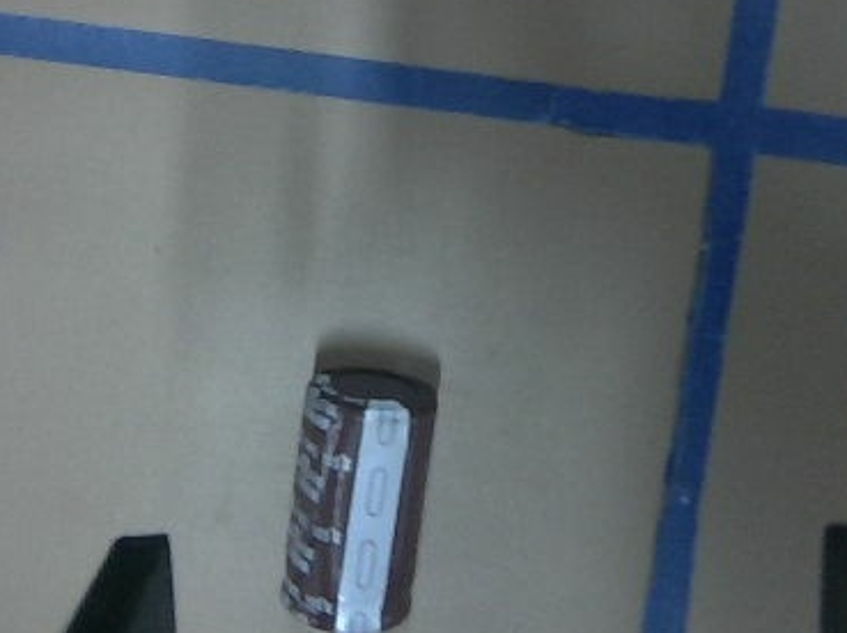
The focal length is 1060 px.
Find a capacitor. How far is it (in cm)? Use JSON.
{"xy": [366, 420], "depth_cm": 22.7}
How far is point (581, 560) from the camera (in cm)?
25.7
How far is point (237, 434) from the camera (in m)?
0.259
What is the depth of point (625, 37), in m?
0.243
